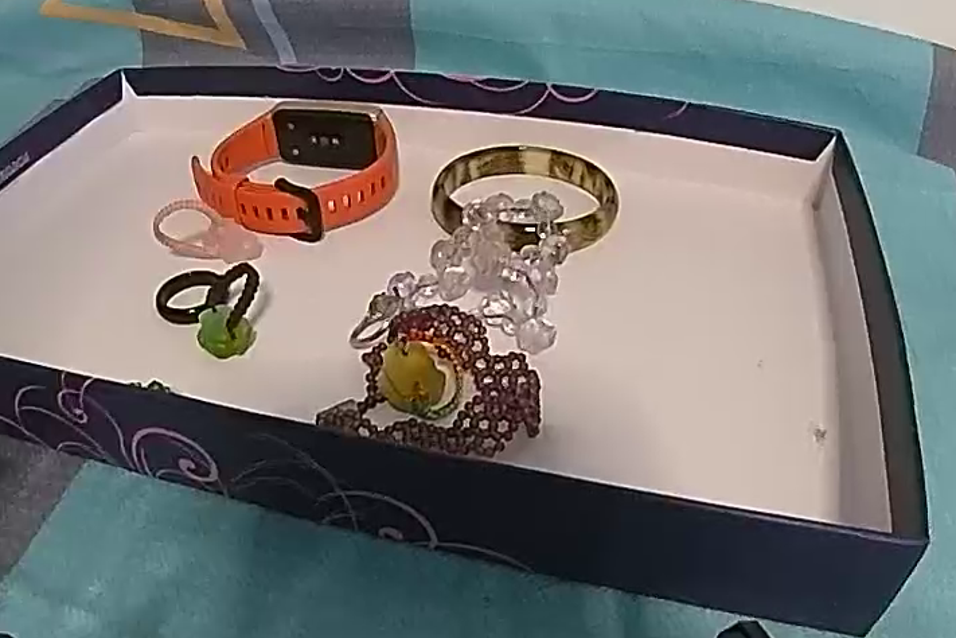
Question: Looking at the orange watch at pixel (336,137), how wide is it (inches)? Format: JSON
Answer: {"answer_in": 3}

